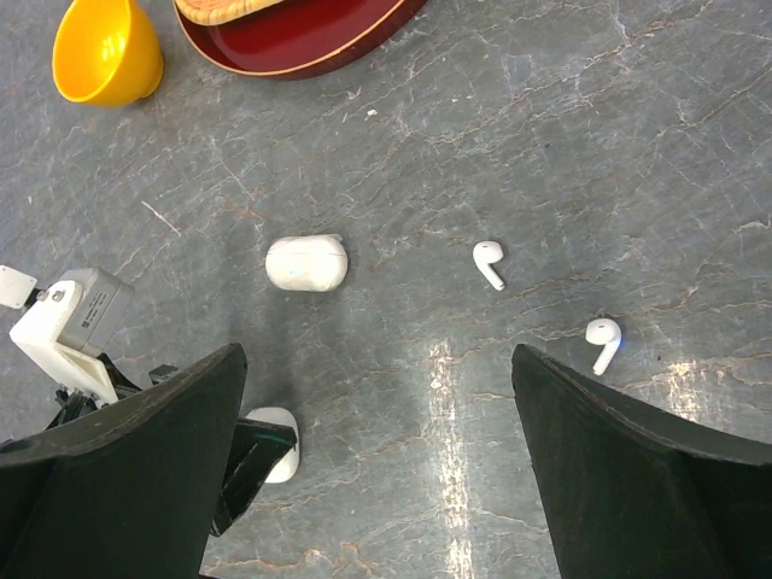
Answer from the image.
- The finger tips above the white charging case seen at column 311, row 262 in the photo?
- No.
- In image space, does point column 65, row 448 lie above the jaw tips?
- No.
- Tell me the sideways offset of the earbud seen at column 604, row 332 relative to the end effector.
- Right 12.4 cm.
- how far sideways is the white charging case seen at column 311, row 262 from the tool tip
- Left 4.8 cm.
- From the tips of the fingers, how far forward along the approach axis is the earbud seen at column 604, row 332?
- 6.9 cm.
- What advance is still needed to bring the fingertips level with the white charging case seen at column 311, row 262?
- 15.2 cm.
